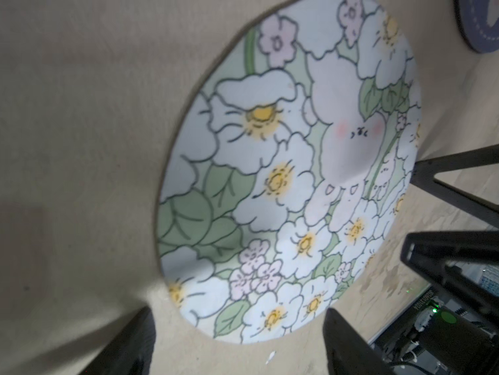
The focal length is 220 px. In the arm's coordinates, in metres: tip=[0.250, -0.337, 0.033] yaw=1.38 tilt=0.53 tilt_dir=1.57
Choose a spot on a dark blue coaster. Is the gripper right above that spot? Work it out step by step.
Dark blue coaster: at (493, 24)
Going straight down, the gripper lands at: (230, 292)
Offset right in the image ~ 0.180 m
Offset up in the image ~ 0.123 m
Image right, in the arm's axes = (cos(yaw), sin(yaw)) = (cos(1.38), sin(1.38)) = (0.190, 0.982)
Image up, in the arm's axes = (-sin(yaw), cos(yaw)) = (-0.982, 0.190)
Move = offset right * image right + offset up * image up = 0.180 * (0.190, 0.982) + 0.123 * (-0.982, 0.190) = (-0.087, 0.200) m
Goal = tip + move = (0.250, -0.337) + (-0.087, 0.200) = (0.163, -0.137) m
Length of the move = sqrt((-0.087)**2 + 0.200**2) = 0.218 m
Lined up (within 0.02 m)? 0.218 >= 0.02, so no
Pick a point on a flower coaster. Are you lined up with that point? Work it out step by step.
Flower coaster: at (286, 179)
Going straight down, the gripper lands at: (230, 292)
Offset right in the image ~ 0.028 m
Offset up in the image ~ 0.050 m
Image right, in the arm's axes = (cos(yaw), sin(yaw)) = (cos(1.38), sin(1.38)) = (0.190, 0.982)
Image up, in the arm's axes = (-sin(yaw), cos(yaw)) = (-0.982, 0.190)
Move = offset right * image right + offset up * image up = 0.028 * (0.190, 0.982) + 0.050 * (-0.982, 0.190) = (-0.044, 0.037) m
Goal = tip + move = (0.250, -0.337) + (-0.044, 0.037) = (0.206, -0.300) m
Length of the move = sqrt((-0.044)**2 + 0.037**2) = 0.057 m
Lined up (within 0.02 m)? 0.057 >= 0.02, so no
